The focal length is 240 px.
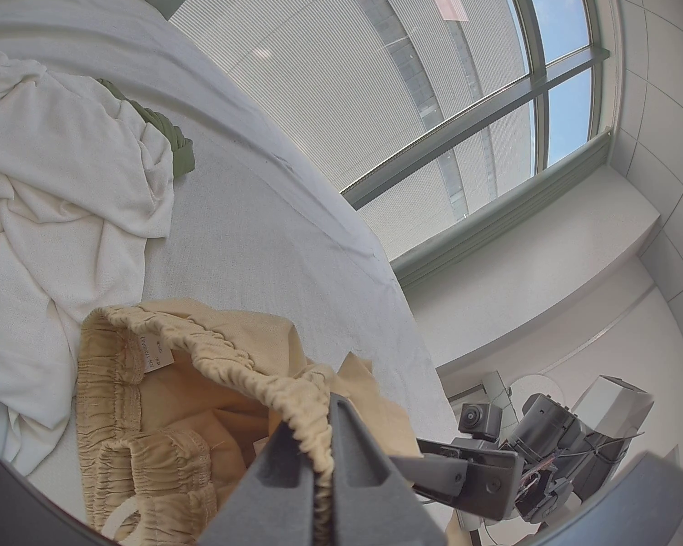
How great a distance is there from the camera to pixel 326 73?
915mm

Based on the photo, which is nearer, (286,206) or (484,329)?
(286,206)

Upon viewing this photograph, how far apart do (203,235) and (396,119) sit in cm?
136.3

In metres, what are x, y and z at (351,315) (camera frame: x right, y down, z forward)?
(0.021, 0.087, 0.483)

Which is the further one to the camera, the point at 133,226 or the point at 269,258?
the point at 269,258

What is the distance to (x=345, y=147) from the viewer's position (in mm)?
1253

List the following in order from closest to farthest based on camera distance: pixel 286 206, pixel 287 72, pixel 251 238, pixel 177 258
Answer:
pixel 177 258 < pixel 251 238 < pixel 286 206 < pixel 287 72

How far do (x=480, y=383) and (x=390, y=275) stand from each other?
170.5 cm

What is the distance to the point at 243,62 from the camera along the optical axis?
75.9cm

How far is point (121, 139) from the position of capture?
0.123 metres

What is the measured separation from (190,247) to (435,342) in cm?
205.7

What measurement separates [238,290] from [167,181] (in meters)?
0.133

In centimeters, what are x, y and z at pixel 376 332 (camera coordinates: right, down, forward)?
(8.8, 14.6, 56.9)

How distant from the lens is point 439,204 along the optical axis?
165.7 centimetres

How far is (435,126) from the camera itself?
1.288 m

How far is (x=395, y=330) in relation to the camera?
74.5cm

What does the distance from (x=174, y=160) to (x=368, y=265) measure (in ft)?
2.445

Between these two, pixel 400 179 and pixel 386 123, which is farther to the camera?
pixel 400 179

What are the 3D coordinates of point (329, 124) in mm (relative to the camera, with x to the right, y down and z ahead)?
(-50, -785, 1121)

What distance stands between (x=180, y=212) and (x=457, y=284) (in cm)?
213.8

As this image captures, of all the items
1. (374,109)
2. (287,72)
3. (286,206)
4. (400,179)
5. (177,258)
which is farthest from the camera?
(400,179)

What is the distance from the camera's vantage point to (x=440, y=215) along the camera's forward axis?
1.739 metres

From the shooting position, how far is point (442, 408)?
79.7 centimetres
